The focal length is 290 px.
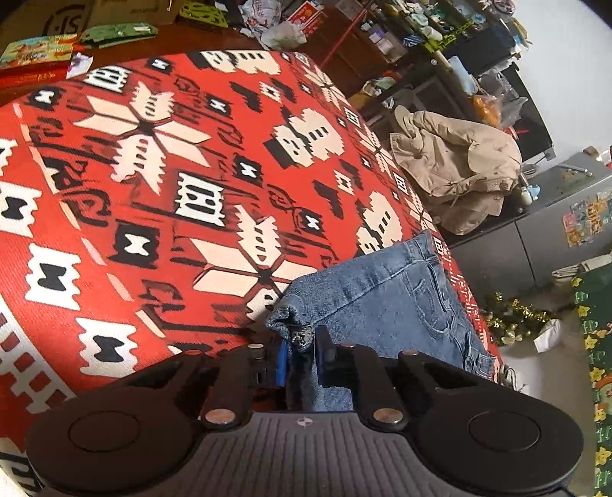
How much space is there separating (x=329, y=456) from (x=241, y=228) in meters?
0.154

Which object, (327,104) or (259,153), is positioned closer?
(259,153)

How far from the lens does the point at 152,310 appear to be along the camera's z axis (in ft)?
0.411

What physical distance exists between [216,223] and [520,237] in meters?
1.687

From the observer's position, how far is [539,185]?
126.6cm

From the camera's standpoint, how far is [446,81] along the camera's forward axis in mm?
1121

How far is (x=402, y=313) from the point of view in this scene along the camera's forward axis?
0.878 feet

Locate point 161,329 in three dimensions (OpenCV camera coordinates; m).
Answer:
(-0.071, 0.031, 0.126)

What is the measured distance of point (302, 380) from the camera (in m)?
0.151

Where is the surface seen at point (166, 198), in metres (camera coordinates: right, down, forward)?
(-0.081, -0.040, 0.148)

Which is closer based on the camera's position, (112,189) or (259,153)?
(112,189)

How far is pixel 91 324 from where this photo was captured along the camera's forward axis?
101mm

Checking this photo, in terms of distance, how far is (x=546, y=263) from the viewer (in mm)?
1236

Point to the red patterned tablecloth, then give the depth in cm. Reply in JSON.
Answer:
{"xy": [160, 199], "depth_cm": 14.6}

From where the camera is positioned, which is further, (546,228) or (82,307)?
(546,228)

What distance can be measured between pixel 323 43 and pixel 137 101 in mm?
1719

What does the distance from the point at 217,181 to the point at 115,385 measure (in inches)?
5.80

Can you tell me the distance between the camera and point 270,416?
0.061m
